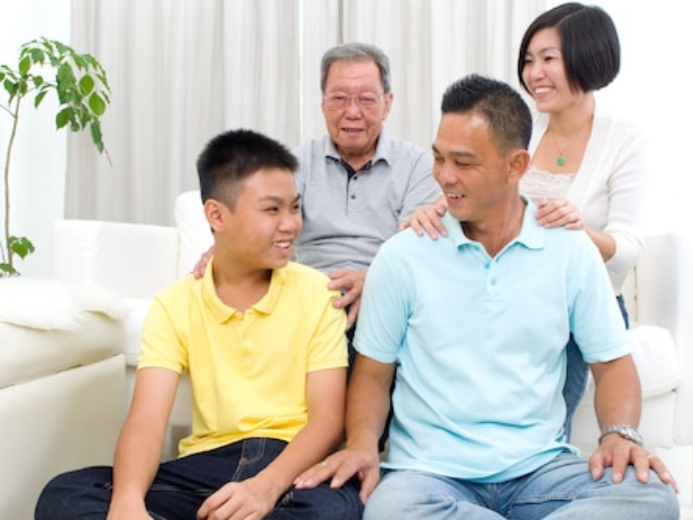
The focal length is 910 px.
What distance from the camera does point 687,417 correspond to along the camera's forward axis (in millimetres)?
1935

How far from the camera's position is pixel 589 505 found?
123 centimetres

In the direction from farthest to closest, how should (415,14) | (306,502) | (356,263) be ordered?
(415,14) → (356,263) → (306,502)

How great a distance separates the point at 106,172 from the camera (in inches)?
138

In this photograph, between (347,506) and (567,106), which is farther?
(567,106)

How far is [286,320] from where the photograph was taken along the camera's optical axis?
1.53 meters

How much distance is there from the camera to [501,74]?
129 inches

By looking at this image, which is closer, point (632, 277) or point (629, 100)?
point (632, 277)

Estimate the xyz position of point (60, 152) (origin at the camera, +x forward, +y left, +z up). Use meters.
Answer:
(3.70, 1.17, 0.44)

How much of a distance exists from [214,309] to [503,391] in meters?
0.50

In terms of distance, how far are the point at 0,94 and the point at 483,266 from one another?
2646 millimetres

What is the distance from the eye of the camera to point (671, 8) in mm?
3362

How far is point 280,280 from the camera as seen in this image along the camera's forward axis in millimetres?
1560

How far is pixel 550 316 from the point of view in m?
1.45

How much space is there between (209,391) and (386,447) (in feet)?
1.45

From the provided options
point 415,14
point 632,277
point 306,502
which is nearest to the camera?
point 306,502

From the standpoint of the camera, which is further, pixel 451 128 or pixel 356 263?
pixel 356 263

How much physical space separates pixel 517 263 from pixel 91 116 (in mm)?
2096

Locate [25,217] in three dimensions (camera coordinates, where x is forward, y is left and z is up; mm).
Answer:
(3728, 1318, 173)

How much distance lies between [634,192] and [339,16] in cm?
178

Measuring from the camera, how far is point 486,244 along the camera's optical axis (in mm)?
1507

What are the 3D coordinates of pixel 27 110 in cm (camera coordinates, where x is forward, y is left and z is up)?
(370, 130, 61)

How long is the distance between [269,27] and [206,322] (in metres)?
2.12
